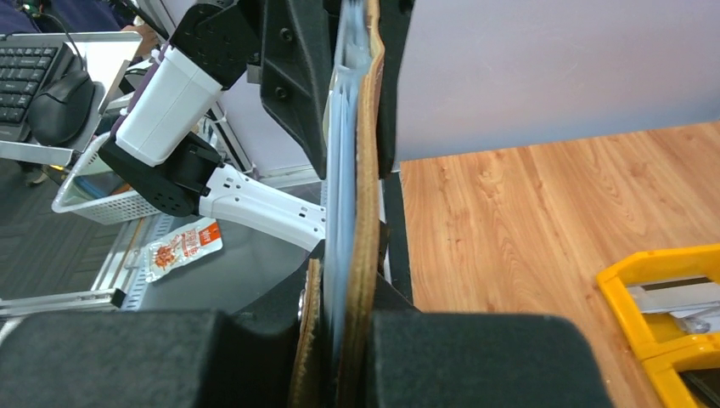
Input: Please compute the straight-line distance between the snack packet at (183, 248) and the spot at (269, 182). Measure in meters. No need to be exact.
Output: approx 0.22 m
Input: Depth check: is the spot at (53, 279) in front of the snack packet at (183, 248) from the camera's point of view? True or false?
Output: false
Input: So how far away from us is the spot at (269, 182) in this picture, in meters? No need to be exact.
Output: I'd say 0.82 m.
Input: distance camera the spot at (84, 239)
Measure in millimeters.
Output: The spot at (84, 239) sits about 2038 mm away.
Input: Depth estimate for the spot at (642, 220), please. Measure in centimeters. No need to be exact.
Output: Approximately 60 cm.
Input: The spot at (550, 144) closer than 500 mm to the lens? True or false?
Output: false
